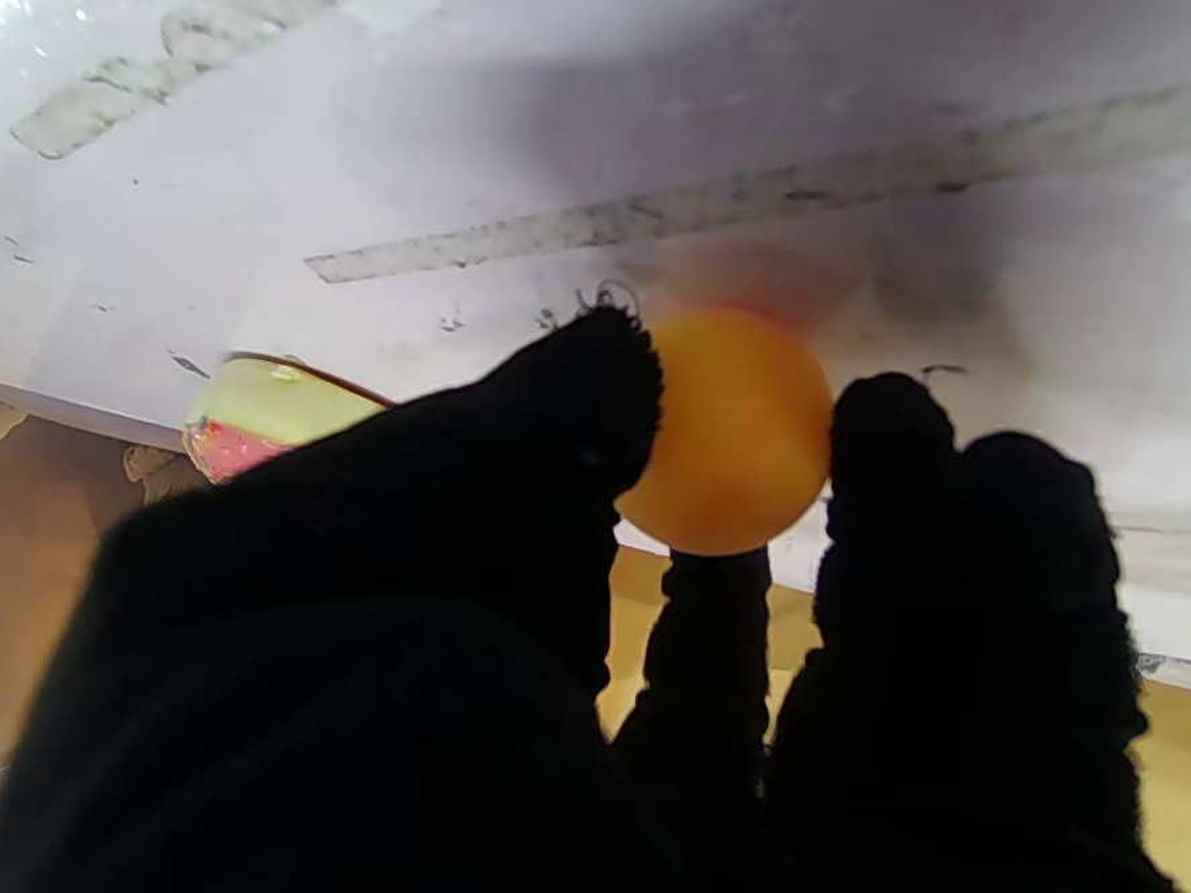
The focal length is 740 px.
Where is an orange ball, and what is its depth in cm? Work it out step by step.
Position in the image: (734, 476)
Opposite edges: (709, 555), (755, 315)
Size in pixels = √((755 - 709)² + (555 - 315)²) = 244 px
Actual size ≈ 3.9 cm
Distance = focal length × actual size / size in pixels = 740 × 3.9 / 244 = 11.8 cm
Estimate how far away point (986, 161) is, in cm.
8.0
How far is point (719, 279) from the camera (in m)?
0.115
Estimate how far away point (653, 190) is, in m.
0.100
